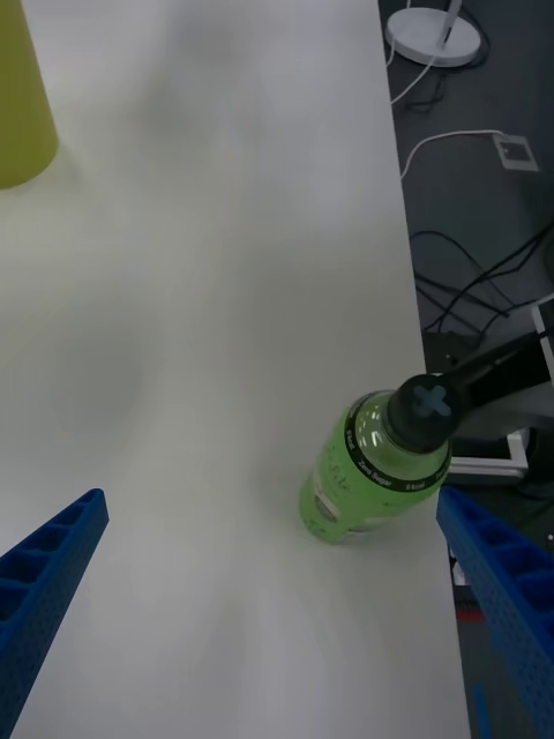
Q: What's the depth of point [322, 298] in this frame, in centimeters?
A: 48.6 cm
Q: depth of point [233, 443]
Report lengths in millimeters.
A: 401 mm
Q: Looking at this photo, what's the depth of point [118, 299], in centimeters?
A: 46.3 cm
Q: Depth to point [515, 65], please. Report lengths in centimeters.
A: 224.1 cm
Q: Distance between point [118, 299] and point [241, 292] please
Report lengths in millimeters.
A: 127 mm
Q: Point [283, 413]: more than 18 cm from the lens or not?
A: Yes
